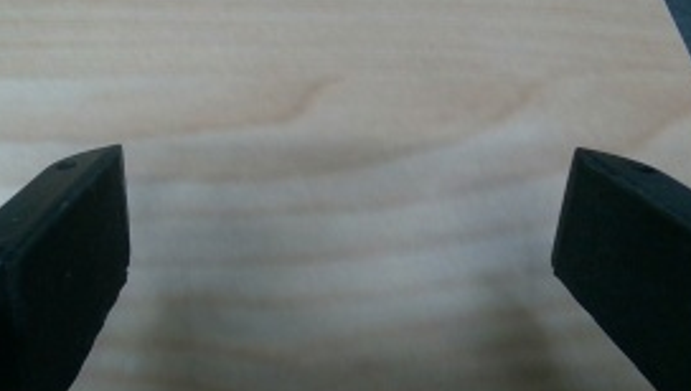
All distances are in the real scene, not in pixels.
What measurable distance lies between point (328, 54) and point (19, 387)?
4.09 inches

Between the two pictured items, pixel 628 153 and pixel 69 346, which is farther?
pixel 628 153

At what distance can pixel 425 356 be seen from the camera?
11.1 cm

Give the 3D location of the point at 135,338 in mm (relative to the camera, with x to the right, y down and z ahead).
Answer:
(-42, 28, 108)

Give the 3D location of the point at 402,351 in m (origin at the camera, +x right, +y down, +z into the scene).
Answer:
(0.011, 0.030, 0.112)

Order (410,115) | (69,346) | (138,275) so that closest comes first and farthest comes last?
1. (69,346)
2. (138,275)
3. (410,115)

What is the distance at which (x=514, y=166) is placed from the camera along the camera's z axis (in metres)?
0.131

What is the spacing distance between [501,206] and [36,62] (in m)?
0.120

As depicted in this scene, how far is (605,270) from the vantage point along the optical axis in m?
0.089

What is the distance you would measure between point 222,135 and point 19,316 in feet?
0.241

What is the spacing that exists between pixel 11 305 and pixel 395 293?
7.4cm

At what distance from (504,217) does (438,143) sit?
0.022m

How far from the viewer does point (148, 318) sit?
0.110 metres

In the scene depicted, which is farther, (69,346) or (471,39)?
(471,39)

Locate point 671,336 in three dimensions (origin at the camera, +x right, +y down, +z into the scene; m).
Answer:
(0.042, 0.018, 0.079)

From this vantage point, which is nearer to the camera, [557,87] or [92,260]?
[92,260]

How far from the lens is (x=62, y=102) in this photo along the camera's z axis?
0.129m

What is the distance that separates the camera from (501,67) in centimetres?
14.4

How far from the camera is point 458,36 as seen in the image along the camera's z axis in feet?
0.482

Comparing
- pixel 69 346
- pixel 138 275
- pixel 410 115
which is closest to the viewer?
pixel 69 346

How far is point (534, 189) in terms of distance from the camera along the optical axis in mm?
129

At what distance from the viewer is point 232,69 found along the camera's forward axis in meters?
0.137

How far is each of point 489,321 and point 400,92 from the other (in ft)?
0.187
